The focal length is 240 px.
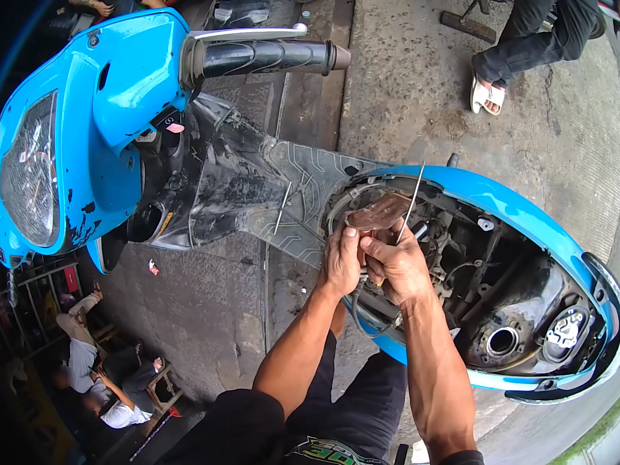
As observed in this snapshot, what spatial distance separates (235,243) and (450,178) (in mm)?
1008

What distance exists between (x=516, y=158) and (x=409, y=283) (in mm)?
1029

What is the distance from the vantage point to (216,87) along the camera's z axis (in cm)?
102.5

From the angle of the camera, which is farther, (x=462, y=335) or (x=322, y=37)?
(x=322, y=37)

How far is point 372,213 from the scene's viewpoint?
0.32 metres

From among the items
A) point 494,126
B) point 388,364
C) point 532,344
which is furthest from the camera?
point 494,126

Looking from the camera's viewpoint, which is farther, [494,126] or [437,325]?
[494,126]

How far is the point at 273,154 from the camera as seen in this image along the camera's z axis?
805 millimetres

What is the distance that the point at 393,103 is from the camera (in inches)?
34.81

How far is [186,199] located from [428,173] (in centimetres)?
51.7

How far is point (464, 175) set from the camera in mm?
379

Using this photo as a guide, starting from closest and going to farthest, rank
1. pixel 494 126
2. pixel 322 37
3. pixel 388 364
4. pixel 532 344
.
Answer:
1. pixel 532 344
2. pixel 388 364
3. pixel 494 126
4. pixel 322 37

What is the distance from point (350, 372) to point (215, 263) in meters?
0.96

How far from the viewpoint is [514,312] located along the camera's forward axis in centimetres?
30.1

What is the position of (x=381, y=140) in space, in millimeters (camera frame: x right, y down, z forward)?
(297, -396, 934)

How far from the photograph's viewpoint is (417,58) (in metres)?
0.79

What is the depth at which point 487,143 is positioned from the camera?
30.98 inches

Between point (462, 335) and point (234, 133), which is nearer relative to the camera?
point (462, 335)

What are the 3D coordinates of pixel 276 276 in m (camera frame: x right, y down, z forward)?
(-0.168, 0.218, 1.166)

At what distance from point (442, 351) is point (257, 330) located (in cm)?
116.1

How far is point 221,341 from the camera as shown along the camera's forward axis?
1.32 metres

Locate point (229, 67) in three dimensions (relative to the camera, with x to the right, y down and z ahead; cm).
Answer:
(-6.6, -12.6, 14.5)

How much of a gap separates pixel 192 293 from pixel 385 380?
1.21 meters
